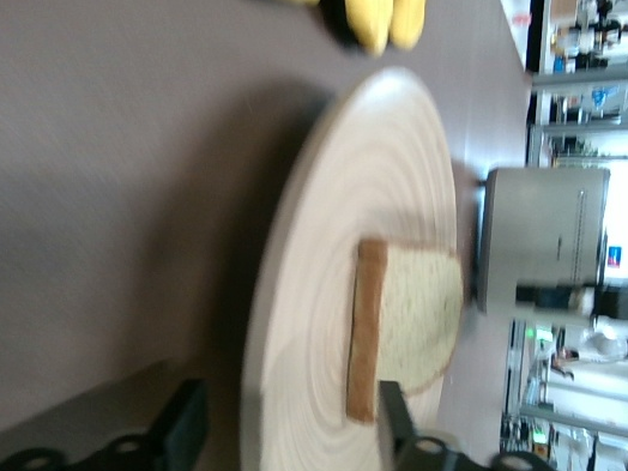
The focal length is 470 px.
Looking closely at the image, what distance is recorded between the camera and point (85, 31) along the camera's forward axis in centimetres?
14.1

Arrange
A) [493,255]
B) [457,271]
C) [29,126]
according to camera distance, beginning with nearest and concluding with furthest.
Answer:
[29,126]
[457,271]
[493,255]

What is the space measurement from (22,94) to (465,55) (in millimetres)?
566

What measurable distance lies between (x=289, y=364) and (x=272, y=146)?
10.5 cm

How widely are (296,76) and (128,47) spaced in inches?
4.19

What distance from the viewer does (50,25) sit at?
0.431ft

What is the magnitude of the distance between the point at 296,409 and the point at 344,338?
0.230 ft

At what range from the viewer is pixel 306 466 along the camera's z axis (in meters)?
0.239

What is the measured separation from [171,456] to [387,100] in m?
0.196

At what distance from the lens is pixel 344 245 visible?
0.278 metres

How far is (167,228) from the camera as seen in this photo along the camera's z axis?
0.570 feet

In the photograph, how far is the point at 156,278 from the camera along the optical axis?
171 millimetres

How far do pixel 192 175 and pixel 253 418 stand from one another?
9.4cm

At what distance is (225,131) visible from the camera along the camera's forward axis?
199 millimetres

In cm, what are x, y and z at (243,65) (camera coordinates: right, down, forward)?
(-3.1, -7.5, 20.7)

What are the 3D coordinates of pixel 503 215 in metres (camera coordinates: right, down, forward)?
(0.296, -0.031, 0.719)

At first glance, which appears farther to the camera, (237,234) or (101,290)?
(237,234)

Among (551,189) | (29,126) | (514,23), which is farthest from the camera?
(514,23)

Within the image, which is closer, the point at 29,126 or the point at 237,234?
the point at 29,126

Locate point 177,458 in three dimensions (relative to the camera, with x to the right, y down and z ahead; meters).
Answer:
(-0.038, 0.063, 0.129)

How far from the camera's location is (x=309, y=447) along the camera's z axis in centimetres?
24.7

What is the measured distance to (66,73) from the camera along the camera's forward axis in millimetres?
136

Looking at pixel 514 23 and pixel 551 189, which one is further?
pixel 514 23
